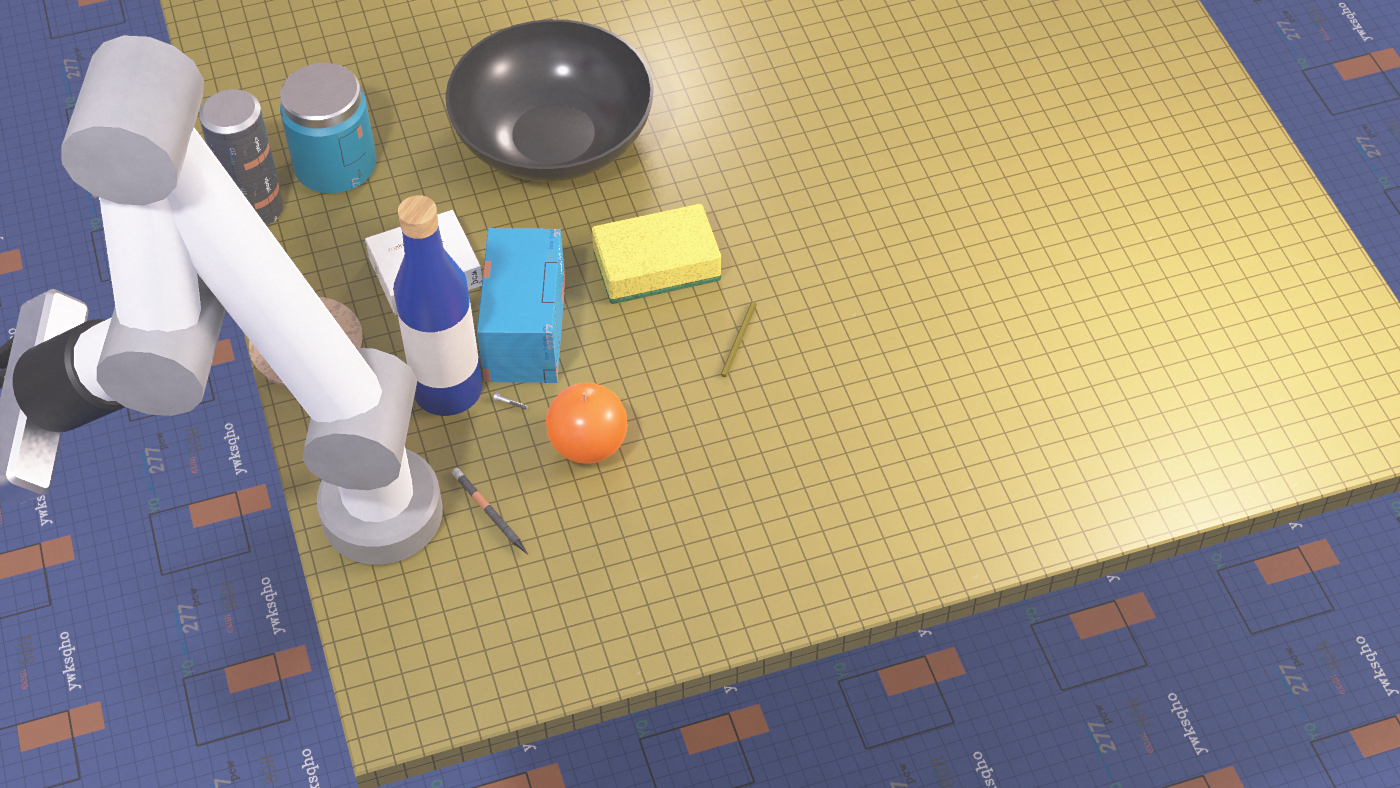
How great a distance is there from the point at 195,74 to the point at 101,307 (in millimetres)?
1613

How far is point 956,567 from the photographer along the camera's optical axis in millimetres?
1784

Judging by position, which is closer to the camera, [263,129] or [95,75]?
[95,75]

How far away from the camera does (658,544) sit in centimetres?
180.0

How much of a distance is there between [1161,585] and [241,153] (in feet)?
4.370

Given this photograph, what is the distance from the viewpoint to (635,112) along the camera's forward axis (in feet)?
6.745

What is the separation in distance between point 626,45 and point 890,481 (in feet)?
1.686

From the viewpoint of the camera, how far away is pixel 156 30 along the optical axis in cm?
332.4

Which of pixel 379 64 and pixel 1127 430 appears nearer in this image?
pixel 1127 430

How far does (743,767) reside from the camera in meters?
2.578

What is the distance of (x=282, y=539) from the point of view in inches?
109.24

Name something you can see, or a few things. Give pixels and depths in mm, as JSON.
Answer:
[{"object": "sponge", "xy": [656, 253], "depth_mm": 1942}]

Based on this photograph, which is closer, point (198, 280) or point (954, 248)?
point (198, 280)

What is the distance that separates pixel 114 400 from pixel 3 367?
18.8cm

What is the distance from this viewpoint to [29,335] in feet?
5.552

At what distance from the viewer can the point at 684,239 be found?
6.402ft

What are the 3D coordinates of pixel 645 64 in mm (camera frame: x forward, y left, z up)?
(2047, 51, 306)

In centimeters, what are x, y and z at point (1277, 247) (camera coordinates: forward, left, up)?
(198.3, -52.0, 13.2)
